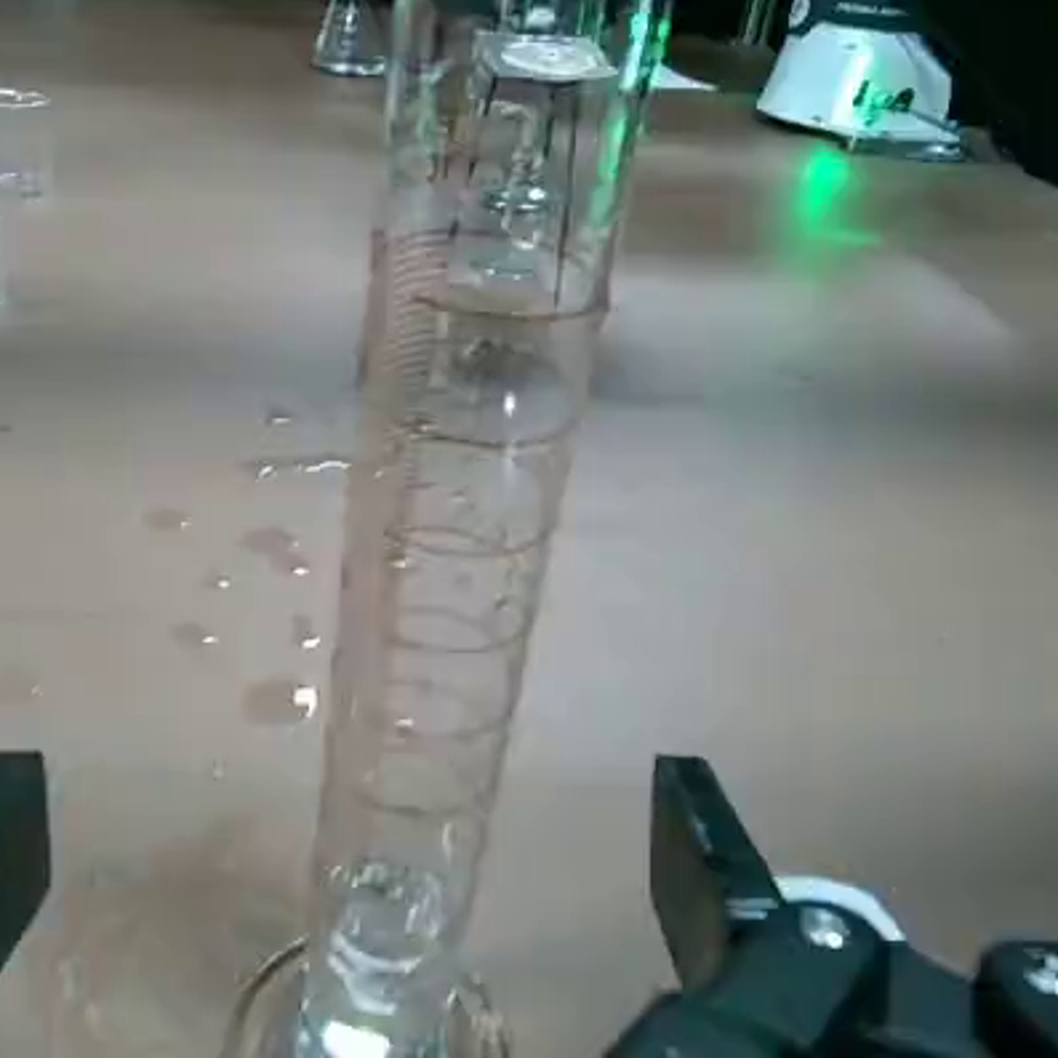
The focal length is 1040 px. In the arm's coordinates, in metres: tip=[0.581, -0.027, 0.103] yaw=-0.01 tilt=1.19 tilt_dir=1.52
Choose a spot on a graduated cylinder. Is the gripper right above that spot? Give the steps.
Graduated cylinder: at (459, 502)
Where the gripper would land: (337, 983)
Error right in the picture ≈ 0.011 m
Error up in the picture ≈ 0.006 m
Picture right, in the arm's axes = (cos(yaw), sin(yaw)) = (cos(-0.01), sin(-0.01)) = (1.000, -0.010)
Picture up, in the arm's axes = (-sin(yaw), cos(yaw)) = (0.010, 1.000)
Move = error right * picture right + error up * picture up = 0.011 * (1.000, -0.010) + 0.006 * (0.010, 1.000) = (0.011, 0.006) m
New position = tip + move = (0.581, -0.027) + (0.011, 0.006) = (0.592, -0.021) m
Distance to move = sqrt(0.011^2 + 0.006^2) = 0.013 m
Lined up (within 0.02 m)? 0.013 < 0.02, so yes
